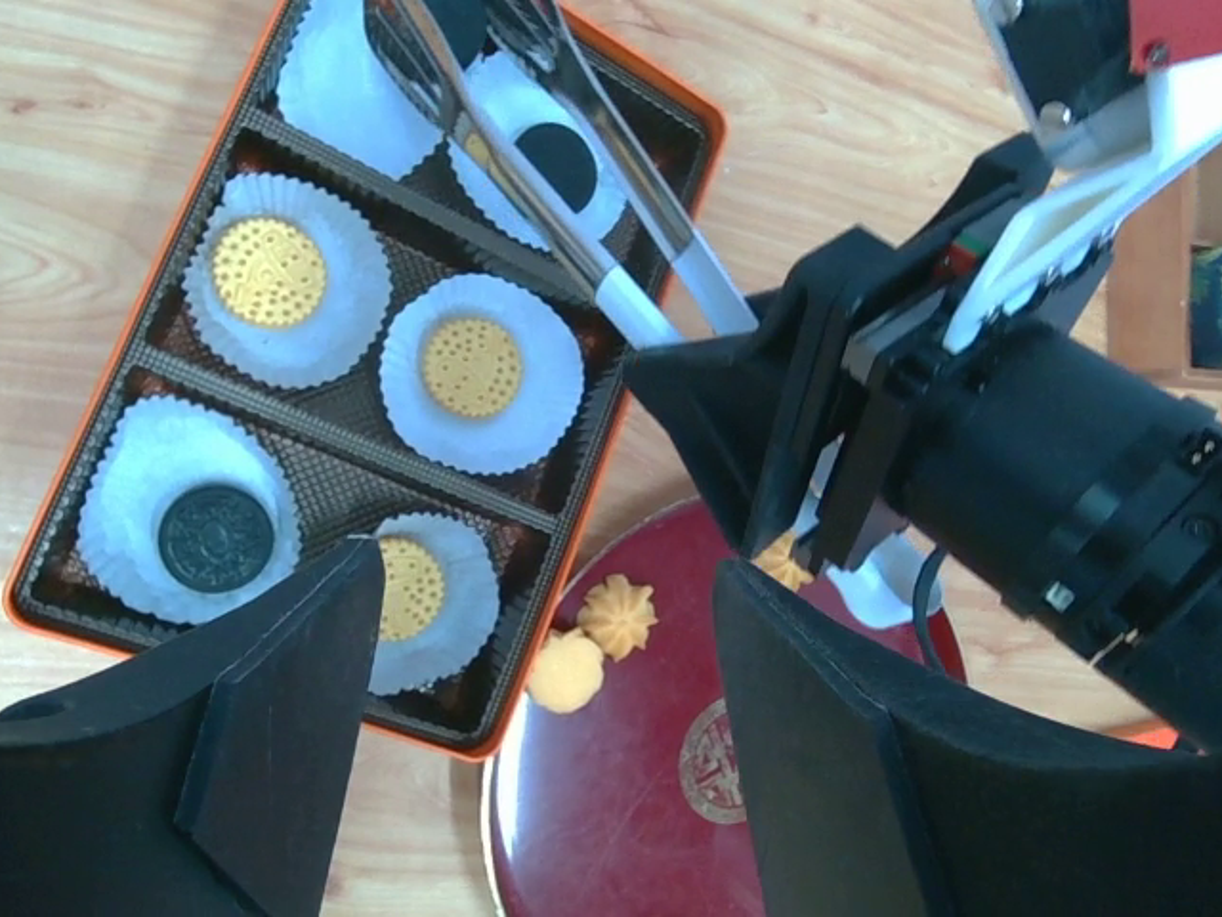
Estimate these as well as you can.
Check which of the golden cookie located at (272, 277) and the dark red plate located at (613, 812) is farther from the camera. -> The dark red plate is deeper.
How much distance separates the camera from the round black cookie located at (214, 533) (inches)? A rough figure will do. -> I'd say 14in.
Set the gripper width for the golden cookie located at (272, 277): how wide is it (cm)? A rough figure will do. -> That'd be about 5cm.
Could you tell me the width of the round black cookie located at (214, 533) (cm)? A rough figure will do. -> Maybe 5cm.
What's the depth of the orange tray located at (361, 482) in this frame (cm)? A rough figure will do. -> Maybe 37cm.
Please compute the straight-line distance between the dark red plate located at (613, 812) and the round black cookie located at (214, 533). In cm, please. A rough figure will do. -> They're about 24cm apart.
